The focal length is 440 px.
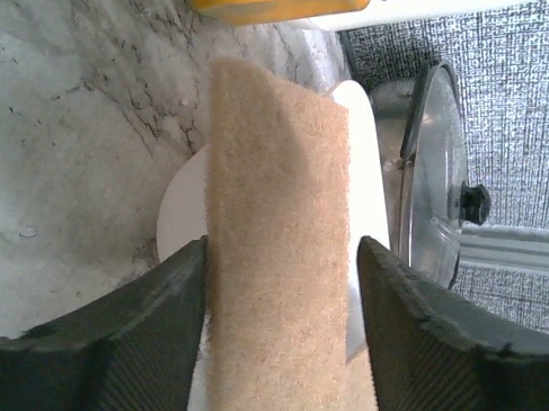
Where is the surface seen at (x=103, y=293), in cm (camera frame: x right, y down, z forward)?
(-7.4, 3.8, 19.3)

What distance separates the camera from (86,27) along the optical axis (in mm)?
174

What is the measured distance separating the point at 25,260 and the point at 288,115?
0.109 m

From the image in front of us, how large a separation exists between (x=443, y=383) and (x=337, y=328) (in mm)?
140

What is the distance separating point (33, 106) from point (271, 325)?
11.6 centimetres

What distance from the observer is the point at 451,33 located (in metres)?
0.431

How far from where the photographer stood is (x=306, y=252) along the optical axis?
180 mm

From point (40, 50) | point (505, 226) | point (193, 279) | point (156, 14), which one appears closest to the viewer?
point (193, 279)

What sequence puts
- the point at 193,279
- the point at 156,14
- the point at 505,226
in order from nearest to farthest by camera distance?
the point at 193,279 < the point at 156,14 < the point at 505,226

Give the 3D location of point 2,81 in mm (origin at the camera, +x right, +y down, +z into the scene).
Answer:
(-91, -42, 150)

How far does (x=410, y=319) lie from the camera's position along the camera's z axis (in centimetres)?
8.4

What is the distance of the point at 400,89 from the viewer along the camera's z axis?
0.390 metres

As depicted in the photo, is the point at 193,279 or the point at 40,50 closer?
the point at 193,279

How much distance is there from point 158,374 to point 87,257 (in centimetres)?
10.6

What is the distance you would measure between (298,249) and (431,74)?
242 mm

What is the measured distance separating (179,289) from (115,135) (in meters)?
0.106

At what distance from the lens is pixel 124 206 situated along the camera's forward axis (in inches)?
7.83

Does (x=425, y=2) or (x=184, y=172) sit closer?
(x=184, y=172)

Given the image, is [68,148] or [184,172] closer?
[68,148]

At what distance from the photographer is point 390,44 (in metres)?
0.458

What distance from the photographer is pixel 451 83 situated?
446 mm

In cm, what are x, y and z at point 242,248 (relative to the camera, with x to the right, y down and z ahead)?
(-1.0, 1.4, 14.7)

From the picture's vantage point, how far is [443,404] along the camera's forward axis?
0.067 meters
